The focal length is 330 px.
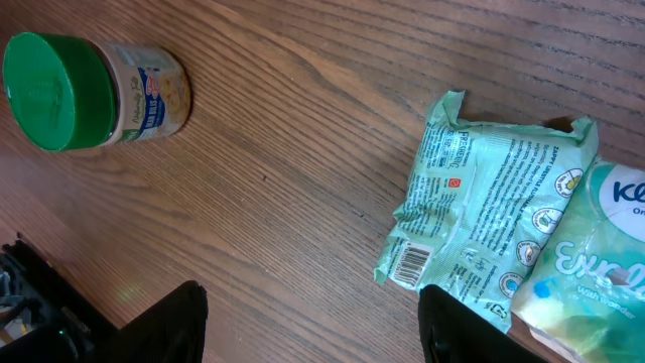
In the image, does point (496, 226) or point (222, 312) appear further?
point (222, 312)

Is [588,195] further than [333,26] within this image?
No

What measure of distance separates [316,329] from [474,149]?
182 millimetres

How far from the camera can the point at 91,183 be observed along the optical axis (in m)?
0.327

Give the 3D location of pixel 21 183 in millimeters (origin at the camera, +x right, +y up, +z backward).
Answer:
(-356, -3, -387)

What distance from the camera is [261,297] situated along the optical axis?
26.6 centimetres

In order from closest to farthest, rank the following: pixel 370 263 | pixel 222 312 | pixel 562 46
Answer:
pixel 562 46
pixel 370 263
pixel 222 312

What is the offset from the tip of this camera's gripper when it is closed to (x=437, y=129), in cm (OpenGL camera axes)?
(5.3, 5.8, -5.2)

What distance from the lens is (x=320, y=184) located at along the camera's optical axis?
0.716 ft

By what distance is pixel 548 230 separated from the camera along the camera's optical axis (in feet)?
0.462

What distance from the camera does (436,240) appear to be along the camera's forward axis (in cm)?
17.3

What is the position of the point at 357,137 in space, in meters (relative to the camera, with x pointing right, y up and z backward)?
(0.023, 0.026, -0.200)

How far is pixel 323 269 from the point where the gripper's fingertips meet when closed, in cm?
14.2

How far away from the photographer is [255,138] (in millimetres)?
231

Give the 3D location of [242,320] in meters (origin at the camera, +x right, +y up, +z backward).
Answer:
(-0.067, -0.121, -0.283)

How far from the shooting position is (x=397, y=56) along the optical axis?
0.179 m

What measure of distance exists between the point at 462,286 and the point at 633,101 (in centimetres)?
11.4

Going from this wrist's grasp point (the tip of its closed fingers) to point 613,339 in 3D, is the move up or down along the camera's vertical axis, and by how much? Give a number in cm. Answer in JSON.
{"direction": "down", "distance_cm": 2.4}

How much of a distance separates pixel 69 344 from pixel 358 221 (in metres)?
0.370

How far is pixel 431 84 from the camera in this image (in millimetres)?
175

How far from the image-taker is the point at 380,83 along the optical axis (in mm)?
186

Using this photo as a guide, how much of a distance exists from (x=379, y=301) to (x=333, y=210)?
70mm

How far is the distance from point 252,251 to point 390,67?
16.9cm

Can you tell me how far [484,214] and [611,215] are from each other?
0.154 feet

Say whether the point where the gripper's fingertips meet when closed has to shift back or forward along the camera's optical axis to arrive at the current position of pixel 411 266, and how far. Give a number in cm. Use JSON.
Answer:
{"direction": "forward", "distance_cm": 8.9}

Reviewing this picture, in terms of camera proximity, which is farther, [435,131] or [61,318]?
[61,318]

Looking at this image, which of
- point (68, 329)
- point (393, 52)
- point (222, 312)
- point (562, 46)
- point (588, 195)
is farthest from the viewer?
point (68, 329)
